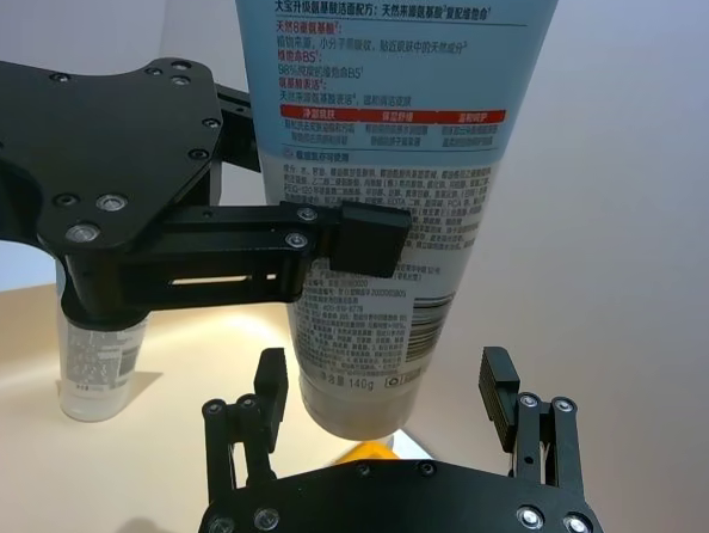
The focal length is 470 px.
Input: With the surface at (x=389, y=392) as zero, what's the depth of the surface at (x=99, y=501)?
Output: approx. 6.1 inches
Input: With the surface at (x=396, y=384) as zero, what's the depth of the surface at (x=42, y=375)?
Output: approx. 8.8 inches
Input: With the surface at (x=359, y=106) as zero, what's the depth of the surface at (x=111, y=339)?
Output: approx. 9.0 inches
Input: The surface at (x=153, y=412) closer than 10 inches to the lens?
Output: no
Input: Could you tell me how far apart the surface at (x=153, y=412) and the surface at (x=42, y=375) really are?
Output: approx. 3.7 inches
Input: The surface at (x=99, y=501) and the surface at (x=389, y=392): distance?
Output: approx. 10.5 inches
